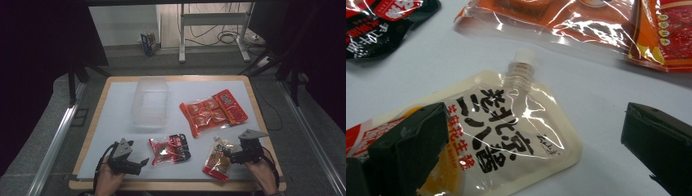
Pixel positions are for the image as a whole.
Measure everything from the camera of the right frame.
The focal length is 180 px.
Operator: Camera-to-spouted sauce pouch at (497,138) range?
Robot: 11.5 cm
Operator: Camera-to-surface at (492,163) range?
Robot: 10.8 cm
Operator: Camera-to-surface at (571,117) range?
Robot: 13.4 cm
